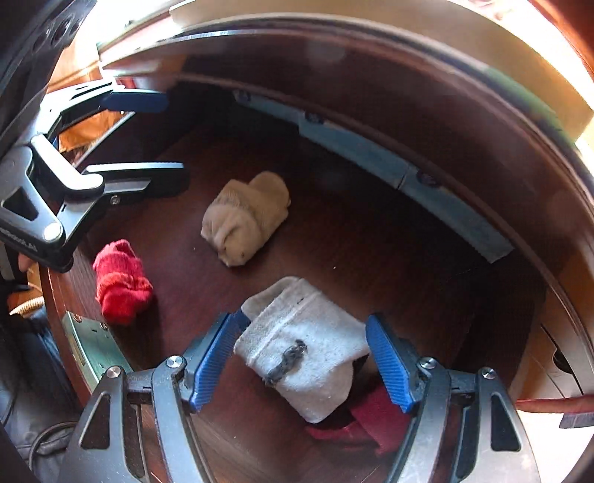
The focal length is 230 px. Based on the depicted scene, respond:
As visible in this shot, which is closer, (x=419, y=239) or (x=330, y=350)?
(x=330, y=350)

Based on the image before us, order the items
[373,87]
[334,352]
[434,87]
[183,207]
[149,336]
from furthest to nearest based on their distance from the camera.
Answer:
[183,207] > [149,336] > [334,352] > [373,87] > [434,87]

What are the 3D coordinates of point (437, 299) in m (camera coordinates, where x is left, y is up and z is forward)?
(-0.119, -0.038, 0.166)

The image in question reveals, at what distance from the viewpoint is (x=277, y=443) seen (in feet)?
0.412

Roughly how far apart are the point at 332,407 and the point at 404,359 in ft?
0.221

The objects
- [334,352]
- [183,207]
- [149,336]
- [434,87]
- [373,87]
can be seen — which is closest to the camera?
[434,87]

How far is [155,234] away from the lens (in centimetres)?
19.6

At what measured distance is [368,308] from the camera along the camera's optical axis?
0.544 feet

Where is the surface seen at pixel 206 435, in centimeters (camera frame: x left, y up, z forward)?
(7.2, -14.1, 12.5)

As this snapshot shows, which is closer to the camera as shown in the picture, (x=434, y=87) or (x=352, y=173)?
(x=434, y=87)

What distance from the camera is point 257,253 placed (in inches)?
7.31

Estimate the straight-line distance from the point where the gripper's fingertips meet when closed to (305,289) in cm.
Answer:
2.2

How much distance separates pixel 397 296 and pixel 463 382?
0.110 m

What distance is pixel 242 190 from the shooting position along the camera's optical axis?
0.615ft

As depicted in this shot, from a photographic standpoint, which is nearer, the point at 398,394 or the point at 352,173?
the point at 398,394

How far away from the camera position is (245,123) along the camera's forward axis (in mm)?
261

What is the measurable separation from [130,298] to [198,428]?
0.375ft

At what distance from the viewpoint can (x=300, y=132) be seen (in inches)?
9.63

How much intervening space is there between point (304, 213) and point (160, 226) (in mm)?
146

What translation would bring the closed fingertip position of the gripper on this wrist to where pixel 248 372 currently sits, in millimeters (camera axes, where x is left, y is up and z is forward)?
(38, -49, 19)

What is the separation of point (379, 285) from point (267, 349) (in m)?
0.101

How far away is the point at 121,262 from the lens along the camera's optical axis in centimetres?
13.4

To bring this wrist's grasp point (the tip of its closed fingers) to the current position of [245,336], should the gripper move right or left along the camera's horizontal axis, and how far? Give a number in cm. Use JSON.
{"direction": "left", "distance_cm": 3.3}

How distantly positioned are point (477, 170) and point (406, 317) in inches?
4.87

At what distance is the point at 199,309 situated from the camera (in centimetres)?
16.8

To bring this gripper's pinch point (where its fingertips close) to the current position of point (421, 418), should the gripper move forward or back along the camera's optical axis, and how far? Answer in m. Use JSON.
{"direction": "back", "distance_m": 0.083}

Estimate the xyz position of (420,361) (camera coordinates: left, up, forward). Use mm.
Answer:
(-47, -41, 72)
